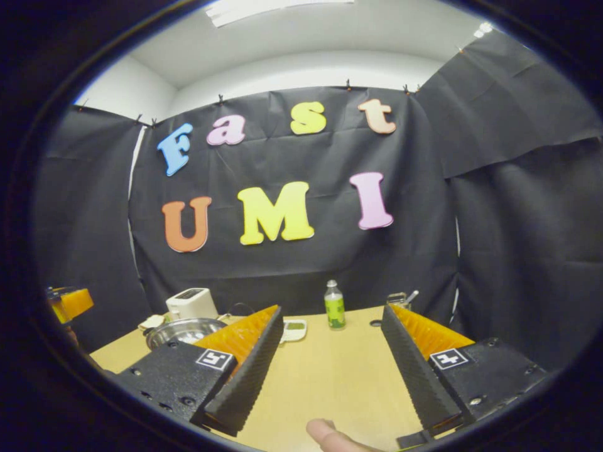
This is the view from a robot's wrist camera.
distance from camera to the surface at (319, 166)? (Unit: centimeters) roughly 98.5 centimeters
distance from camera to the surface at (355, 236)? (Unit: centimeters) roughly 92.5 centimeters
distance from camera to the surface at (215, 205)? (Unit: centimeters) roughly 97.3 centimeters
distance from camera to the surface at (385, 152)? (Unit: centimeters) roughly 93.3 centimeters
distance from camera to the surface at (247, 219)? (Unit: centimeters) roughly 98.7 centimeters
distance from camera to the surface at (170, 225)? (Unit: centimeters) roughly 93.4 centimeters
